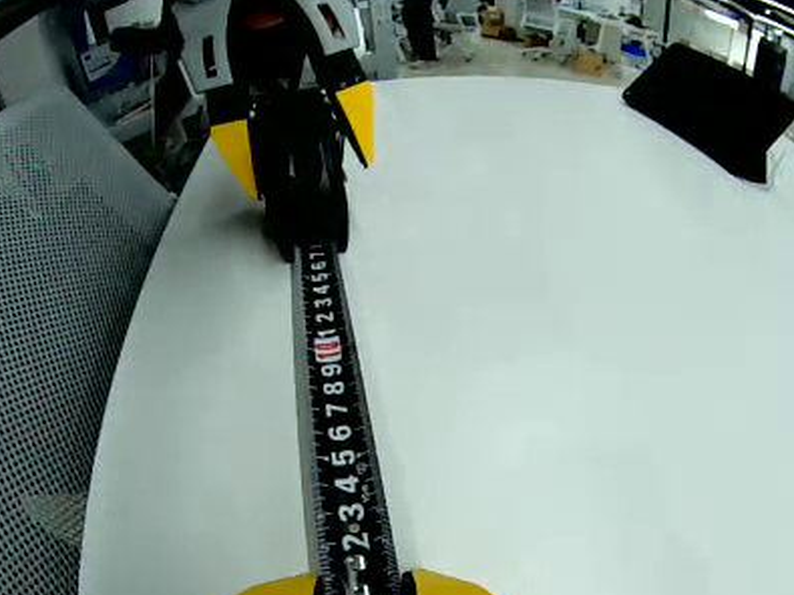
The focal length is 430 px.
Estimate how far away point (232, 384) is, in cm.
18.6
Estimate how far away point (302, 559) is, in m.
0.135
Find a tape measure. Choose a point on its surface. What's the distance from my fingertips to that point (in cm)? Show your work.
Where the fingertips would meet: pixel (376, 556), depth: about 12.5 cm
Tape measure: pixel (356, 565), depth: about 11.7 cm
Ahead = object depth - fingertip depth = 11.7 - 12.5 = -0.8 cm
Right of the fingertips: about -0.6 cm
Down from the fingertips: about -0.1 cm
Straight-line distance = sqrt(ahead^2 + right^2 + down^2) = sqrt((-0.8)^2 + (-0.6)^2 + (-0.1)^2) = 1.0 cm
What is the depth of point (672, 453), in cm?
13.9
